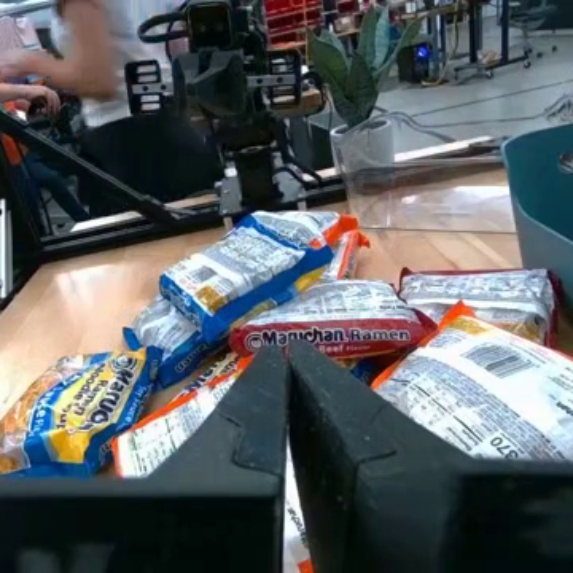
> distance left right from fingers to the packet seen at 78,406?
left by 116 millimetres
> Does the TCP fall short of the packet seen at 78,406 after 100 millimetres along its heading? Yes or no?
yes
> Report the packet seen at 78,406's offset above or below the gripper's aim line in the gripper's frame.
down by 147 millimetres
